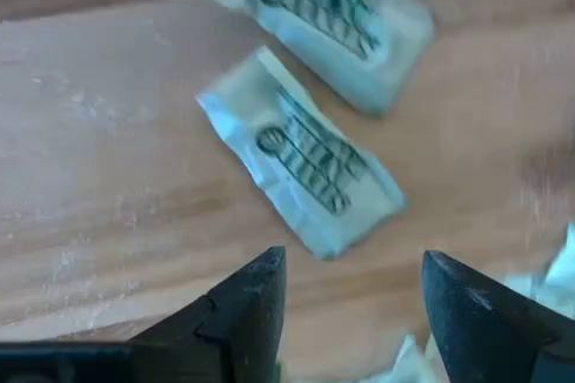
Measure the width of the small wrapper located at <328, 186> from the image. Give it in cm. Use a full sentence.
The small wrapper located at <328, 186> is approximately 2.8 cm in width.

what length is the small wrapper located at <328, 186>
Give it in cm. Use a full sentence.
The true length of the small wrapper located at <328, 186>, not its pixel size, is 6.1 cm.

